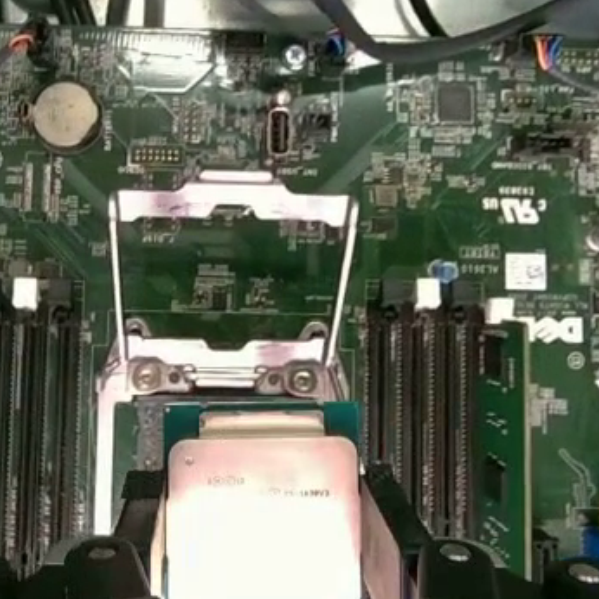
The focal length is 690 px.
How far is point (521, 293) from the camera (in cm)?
21.5
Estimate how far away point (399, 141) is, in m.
0.218
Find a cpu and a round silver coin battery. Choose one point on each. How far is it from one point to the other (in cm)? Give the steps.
Cpu: at (260, 509), depth ≈ 14.7 cm
Round silver coin battery: at (63, 111), depth ≈ 20.9 cm
Difference across the image ≈ 11.0 cm
Depth difference = 20.9 − 14.7 = 6.2 cm
Straight-line distance = √(difference across the image² + depth difference²) = √(11.0² + 6.2²) = 12.6 cm
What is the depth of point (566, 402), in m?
0.213
